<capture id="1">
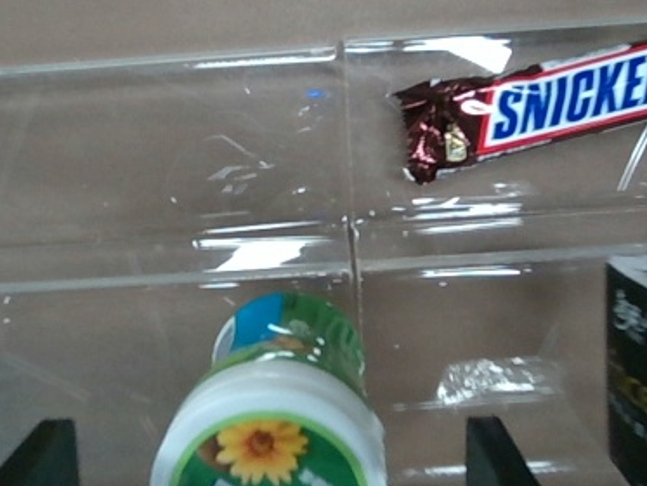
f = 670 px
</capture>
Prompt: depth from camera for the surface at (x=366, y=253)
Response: 31.8 cm

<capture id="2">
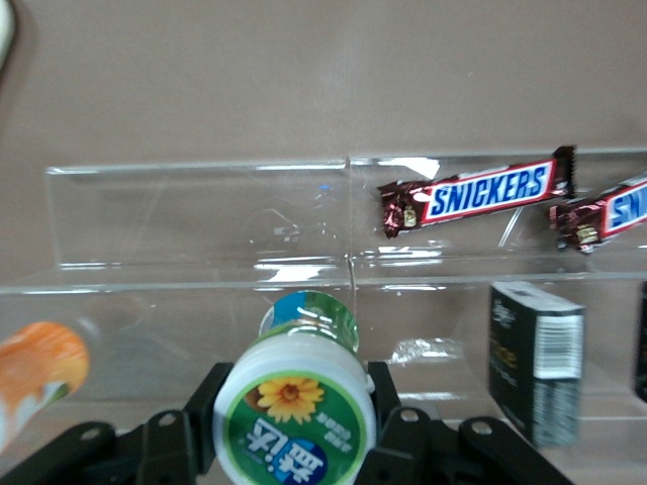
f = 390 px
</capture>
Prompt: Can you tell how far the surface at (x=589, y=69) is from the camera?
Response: 31.0 cm

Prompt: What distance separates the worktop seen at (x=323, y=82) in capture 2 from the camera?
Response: 31.4 cm

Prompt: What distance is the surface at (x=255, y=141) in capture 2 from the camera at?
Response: 32.0 cm

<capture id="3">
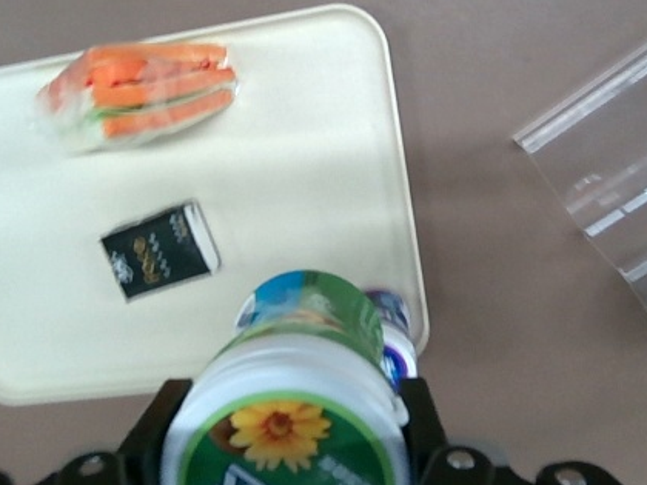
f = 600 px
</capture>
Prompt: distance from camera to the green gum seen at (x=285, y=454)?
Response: 12.7 cm

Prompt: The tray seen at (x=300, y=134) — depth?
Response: 42.3 cm

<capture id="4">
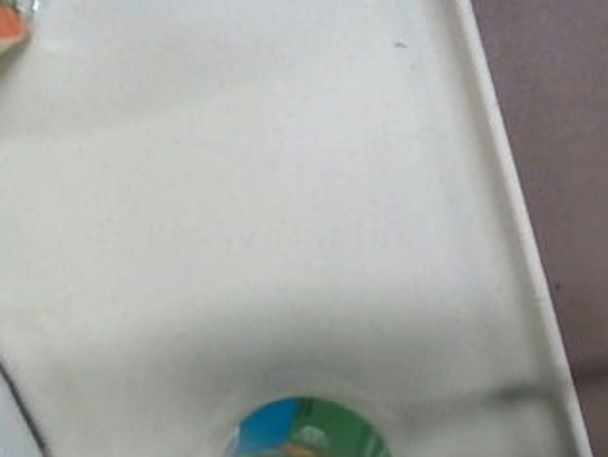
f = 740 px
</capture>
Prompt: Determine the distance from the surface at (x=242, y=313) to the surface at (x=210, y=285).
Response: 1.2 cm

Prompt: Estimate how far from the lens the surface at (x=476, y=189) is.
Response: 20.3 cm

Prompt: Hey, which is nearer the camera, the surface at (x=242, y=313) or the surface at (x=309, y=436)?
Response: the surface at (x=309, y=436)

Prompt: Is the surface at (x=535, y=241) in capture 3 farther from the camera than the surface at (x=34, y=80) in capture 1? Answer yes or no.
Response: yes

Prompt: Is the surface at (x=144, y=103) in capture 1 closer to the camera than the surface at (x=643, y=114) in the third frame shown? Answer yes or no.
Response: yes

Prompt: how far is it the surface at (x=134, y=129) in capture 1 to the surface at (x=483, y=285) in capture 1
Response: 18.0 cm

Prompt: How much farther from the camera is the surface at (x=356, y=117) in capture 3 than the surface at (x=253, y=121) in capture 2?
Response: 9.7 cm

